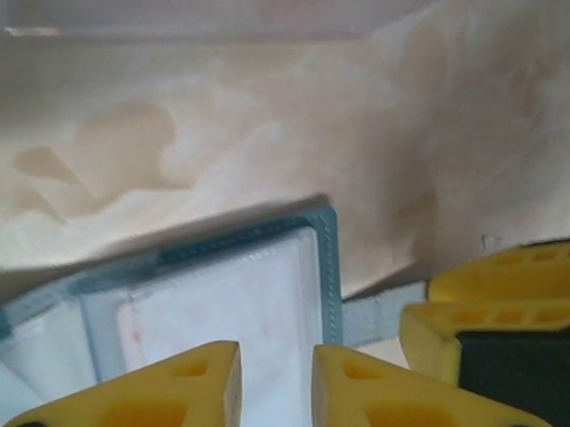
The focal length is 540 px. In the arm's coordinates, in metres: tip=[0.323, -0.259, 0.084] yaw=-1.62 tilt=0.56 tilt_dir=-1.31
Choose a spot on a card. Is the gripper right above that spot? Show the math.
Card: pixel (214, 311)
Going straight down, the gripper lands at: (151, 233)
Error right in the picture ~ 0.012 m
Error up in the picture ~ -0.022 m
Picture right, in the arm's axes = (cos(yaw), sin(yaw)) = (cos(-1.62), sin(-1.62)) = (-0.049, -0.999)
Picture up, in the arm's axes = (-sin(yaw), cos(yaw)) = (0.999, -0.049)
Move = error right * picture right + error up * picture up = 0.012 * (-0.049, -0.999) + (-0.022) * (0.999, -0.049) = (-0.023, -0.011) m
New position = tip + move = (0.323, -0.259) + (-0.023, -0.011) = (0.300, -0.270) m
Length of the move = sqrt((-0.023)**2 + (-0.011)**2) = 0.025 m
Lined up (within 0.02 m)? 0.025 >= 0.02, so no
